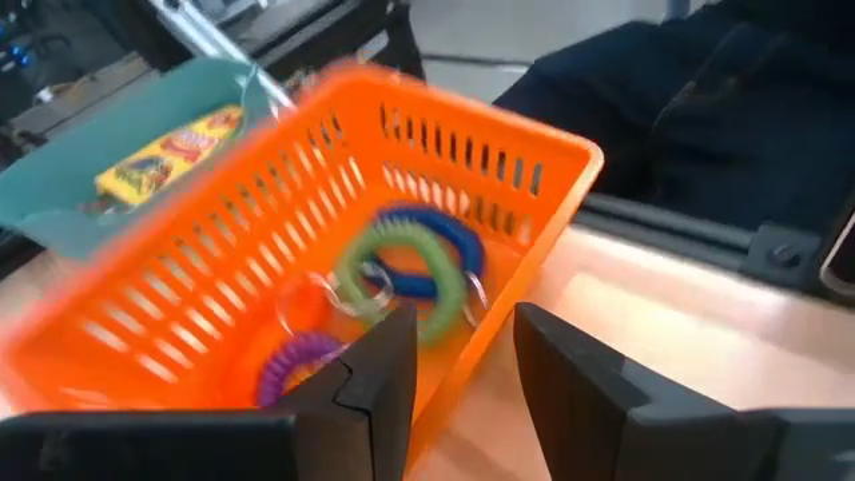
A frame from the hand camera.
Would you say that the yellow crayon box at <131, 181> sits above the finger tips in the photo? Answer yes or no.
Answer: yes
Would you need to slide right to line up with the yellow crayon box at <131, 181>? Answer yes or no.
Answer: no
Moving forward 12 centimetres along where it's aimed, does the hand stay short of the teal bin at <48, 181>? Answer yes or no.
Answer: yes
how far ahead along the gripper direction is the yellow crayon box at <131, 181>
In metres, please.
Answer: 0.16 metres
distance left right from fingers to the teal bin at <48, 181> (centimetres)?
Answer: 25 centimetres left
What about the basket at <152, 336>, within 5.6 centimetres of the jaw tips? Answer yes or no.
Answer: no
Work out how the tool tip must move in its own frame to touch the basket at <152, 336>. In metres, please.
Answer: 0.11 metres left, 0.03 metres down, 0.03 metres forward
